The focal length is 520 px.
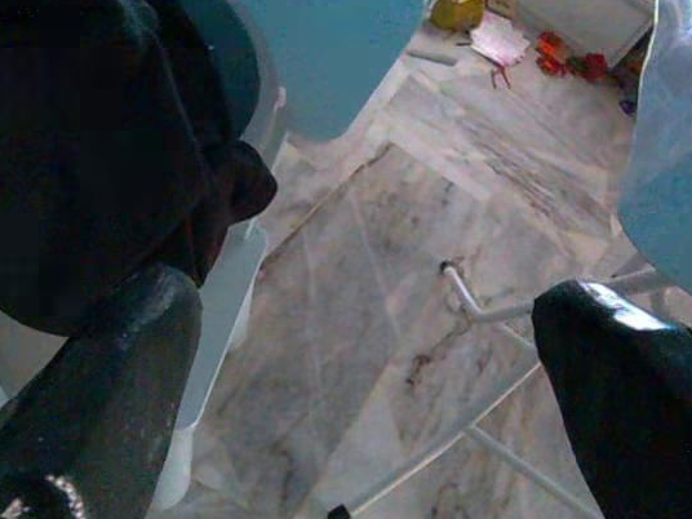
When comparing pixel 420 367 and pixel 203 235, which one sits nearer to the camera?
pixel 203 235

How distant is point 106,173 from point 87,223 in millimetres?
23

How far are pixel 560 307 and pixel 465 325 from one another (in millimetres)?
1023

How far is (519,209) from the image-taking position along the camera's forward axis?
136.9 cm

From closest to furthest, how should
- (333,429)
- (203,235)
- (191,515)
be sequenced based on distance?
(203,235), (191,515), (333,429)

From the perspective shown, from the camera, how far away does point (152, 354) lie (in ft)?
0.241

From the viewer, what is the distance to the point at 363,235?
1.112m

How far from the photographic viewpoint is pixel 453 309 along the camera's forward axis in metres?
1.098

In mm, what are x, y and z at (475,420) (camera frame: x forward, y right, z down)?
(781, 196, 244)

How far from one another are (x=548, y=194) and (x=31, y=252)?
1442 millimetres

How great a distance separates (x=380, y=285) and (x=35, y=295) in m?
0.870

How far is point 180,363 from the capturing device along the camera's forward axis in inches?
3.46

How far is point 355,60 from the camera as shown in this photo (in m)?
0.470

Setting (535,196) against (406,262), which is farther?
(535,196)

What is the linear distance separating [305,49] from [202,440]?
581 millimetres

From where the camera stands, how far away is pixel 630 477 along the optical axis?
2.91 inches

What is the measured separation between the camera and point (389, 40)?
45.4 centimetres

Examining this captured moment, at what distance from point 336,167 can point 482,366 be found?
1.773ft

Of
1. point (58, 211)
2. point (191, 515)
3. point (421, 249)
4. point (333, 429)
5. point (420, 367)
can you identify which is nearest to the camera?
point (58, 211)

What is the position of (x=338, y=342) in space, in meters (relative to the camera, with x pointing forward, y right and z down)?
(0.950, -0.013, 0.155)

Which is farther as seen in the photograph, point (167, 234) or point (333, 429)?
point (333, 429)

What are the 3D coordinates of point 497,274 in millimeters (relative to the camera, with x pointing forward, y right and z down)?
(1206, 351, 36)

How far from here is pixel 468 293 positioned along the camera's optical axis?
103.6 centimetres
